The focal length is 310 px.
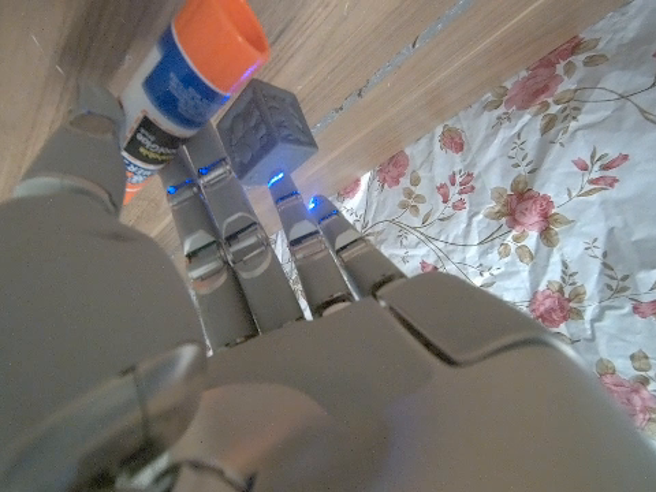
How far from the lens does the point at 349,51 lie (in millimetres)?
257

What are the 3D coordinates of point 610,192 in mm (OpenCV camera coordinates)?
(334, -59, 436)

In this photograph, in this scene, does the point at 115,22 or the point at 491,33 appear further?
the point at 491,33

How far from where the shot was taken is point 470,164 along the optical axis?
514mm

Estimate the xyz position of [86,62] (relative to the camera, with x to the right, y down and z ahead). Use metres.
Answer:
(-0.134, -0.094, 0.151)

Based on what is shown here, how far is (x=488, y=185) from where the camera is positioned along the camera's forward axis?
501 mm

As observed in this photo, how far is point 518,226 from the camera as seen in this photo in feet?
1.579

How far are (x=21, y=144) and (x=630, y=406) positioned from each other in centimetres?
66.9

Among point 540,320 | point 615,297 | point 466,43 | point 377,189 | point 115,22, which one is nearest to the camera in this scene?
point 115,22

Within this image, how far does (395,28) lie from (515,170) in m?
0.310

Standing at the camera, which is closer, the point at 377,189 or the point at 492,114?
the point at 492,114

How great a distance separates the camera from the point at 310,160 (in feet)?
1.377

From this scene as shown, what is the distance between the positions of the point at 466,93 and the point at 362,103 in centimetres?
19.9

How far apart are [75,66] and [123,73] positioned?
25 millimetres

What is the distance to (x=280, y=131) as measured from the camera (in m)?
0.230

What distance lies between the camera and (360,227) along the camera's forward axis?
62.0cm

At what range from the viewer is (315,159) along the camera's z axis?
42.1 cm

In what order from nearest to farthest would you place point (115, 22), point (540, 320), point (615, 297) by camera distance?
point (115, 22), point (615, 297), point (540, 320)

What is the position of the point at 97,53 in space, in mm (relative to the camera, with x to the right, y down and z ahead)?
(-126, -97, 151)

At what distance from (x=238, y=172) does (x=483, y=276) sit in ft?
1.362

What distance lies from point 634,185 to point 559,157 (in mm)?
76

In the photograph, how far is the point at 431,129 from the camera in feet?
1.764

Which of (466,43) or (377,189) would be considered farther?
(377,189)
